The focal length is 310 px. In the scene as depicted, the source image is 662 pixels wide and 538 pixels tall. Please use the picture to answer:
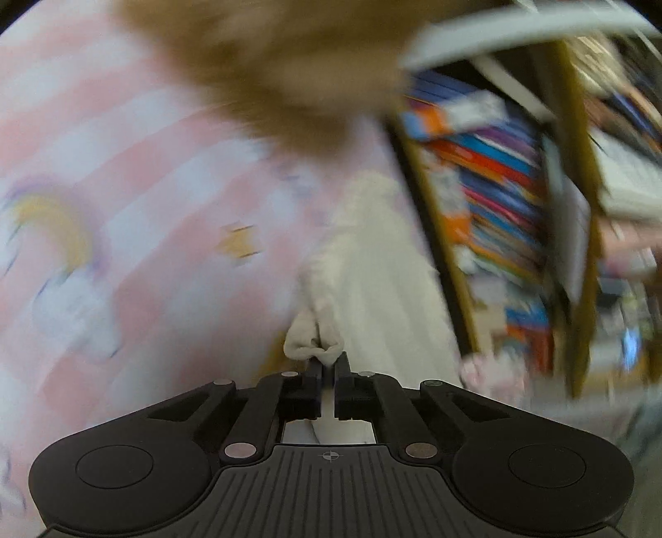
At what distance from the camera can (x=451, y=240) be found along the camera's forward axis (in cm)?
52.5

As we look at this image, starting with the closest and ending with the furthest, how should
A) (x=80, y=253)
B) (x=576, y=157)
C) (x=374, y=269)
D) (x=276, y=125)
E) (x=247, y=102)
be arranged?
1. (x=80, y=253)
2. (x=247, y=102)
3. (x=276, y=125)
4. (x=374, y=269)
5. (x=576, y=157)

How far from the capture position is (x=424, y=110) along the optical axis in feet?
1.271

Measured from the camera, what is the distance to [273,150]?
8.44 inches

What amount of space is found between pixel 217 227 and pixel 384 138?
35.6 cm

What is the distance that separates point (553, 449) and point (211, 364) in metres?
0.153

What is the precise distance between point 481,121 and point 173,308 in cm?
44.2

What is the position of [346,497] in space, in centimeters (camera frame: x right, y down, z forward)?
(0.3, 3.8, 4.6)

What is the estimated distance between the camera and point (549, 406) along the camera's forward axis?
69.4cm

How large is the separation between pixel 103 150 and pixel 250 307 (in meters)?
0.123

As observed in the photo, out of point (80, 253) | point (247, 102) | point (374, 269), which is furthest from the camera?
point (374, 269)

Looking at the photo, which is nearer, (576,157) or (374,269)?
(374,269)

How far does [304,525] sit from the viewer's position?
3.9 cm

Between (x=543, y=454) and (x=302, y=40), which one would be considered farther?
(x=302, y=40)

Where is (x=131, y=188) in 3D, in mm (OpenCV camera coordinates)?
(-97, -47, 122)

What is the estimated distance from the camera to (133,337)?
11.7 centimetres

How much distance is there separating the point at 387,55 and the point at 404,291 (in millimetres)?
263

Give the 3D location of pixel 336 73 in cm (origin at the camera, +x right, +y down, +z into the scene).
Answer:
(0.3, -14.4, 17.5)

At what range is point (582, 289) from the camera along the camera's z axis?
510 mm

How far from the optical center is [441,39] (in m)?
0.294

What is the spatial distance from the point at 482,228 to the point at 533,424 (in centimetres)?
57.3

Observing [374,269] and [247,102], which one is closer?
[247,102]

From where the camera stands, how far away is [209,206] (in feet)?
0.535
